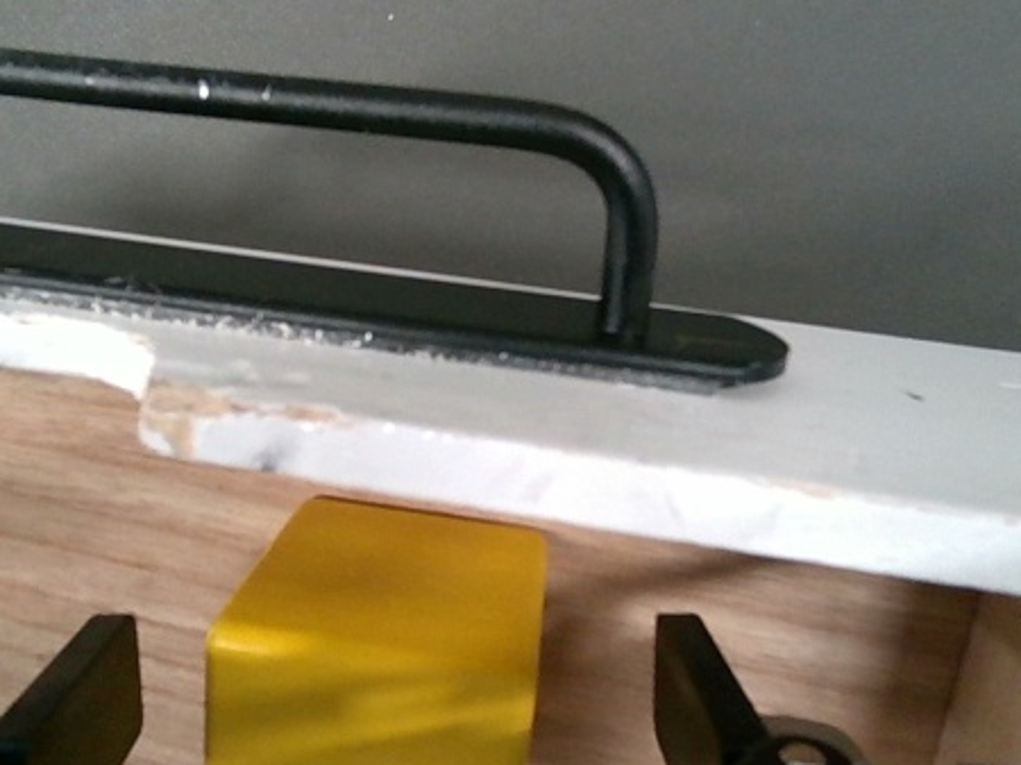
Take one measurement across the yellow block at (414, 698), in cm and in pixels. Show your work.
Real size ≈ 4.8 cm
Edge pixels: (208, 682), (531, 708)
Apparent size = sqrt((531 - 208)^2 + (708 - 682)^2) = 324 px
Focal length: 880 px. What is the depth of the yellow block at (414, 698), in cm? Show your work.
Depth = focal length * real size / apparent size = 880 * 4.8 / 324 = 13.0 cm
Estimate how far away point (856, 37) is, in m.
0.246
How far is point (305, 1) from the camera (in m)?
0.264
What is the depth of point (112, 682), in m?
0.139
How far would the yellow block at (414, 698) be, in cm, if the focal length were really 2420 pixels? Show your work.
Depth = focal length * real size / apparent size = 2420 * 4.8 / 324 = 35.9 cm
